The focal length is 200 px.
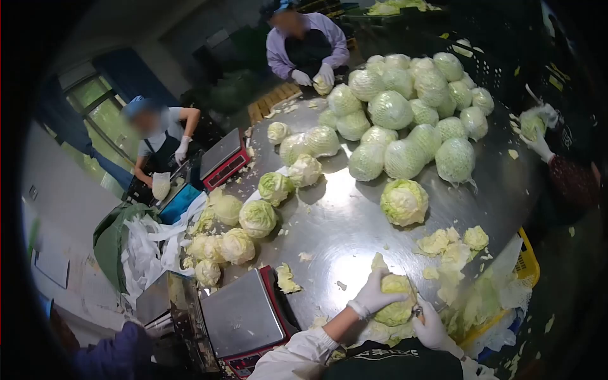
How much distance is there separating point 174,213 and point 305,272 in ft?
3.438

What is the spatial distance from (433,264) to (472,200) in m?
0.264

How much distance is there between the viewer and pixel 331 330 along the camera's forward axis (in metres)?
0.330

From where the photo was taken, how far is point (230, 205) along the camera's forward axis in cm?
74.8

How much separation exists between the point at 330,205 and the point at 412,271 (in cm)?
34.8

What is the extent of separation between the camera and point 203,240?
2.397 feet

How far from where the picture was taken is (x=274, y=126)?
90.0 cm

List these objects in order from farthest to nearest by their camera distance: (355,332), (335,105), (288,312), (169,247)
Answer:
(169,247) > (335,105) > (288,312) > (355,332)

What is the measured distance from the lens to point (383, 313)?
36.2 centimetres

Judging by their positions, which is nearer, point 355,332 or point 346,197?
point 355,332

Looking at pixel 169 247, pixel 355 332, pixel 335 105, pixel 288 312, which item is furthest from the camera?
pixel 169 247

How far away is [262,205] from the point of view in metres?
0.644

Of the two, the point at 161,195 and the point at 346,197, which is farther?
the point at 161,195

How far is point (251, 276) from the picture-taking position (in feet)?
1.714

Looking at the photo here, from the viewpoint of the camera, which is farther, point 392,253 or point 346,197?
point 346,197

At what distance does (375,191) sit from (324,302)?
0.396 metres

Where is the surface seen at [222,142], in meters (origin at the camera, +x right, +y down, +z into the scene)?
(-0.629, -0.323, 1.060)

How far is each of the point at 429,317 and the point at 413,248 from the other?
0.714ft

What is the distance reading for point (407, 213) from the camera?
1.518 ft

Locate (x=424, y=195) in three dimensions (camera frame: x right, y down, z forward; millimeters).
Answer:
(262, 2, 462)

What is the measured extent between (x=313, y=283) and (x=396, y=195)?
1.179 ft

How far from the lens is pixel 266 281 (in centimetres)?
52.5

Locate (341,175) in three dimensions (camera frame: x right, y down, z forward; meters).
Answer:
(0.069, -0.075, 0.754)
